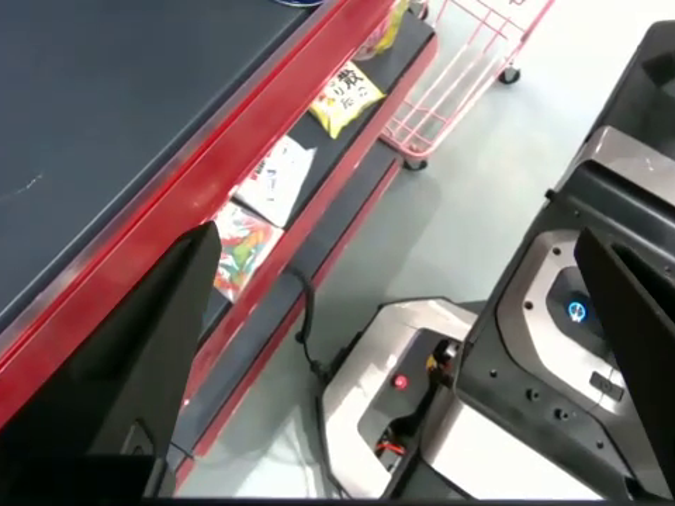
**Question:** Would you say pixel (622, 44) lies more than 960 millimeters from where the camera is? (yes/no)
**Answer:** yes

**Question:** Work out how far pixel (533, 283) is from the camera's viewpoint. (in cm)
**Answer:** roughly 37.2 centimeters

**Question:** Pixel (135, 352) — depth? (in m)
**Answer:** roughly 0.086 meters

